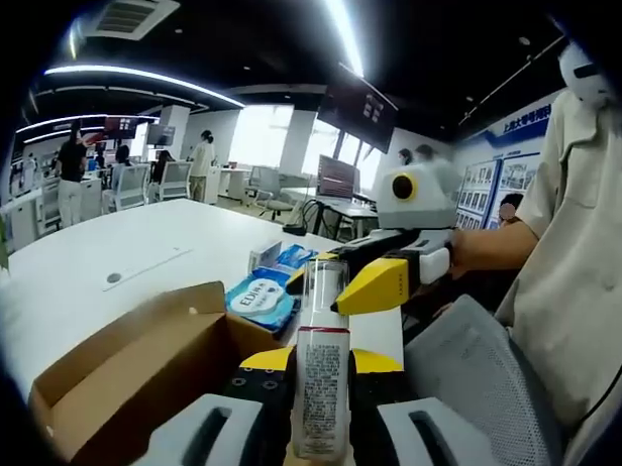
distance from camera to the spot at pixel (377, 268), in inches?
roughly 4.4 in
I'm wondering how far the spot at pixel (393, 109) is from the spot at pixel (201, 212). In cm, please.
roughly 124.0 cm
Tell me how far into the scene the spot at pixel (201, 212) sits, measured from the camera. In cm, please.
roughly 88.9 cm
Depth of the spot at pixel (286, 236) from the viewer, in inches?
roughly 31.5 in
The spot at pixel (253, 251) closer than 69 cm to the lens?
yes
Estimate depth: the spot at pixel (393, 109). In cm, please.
roughly 110.7 cm
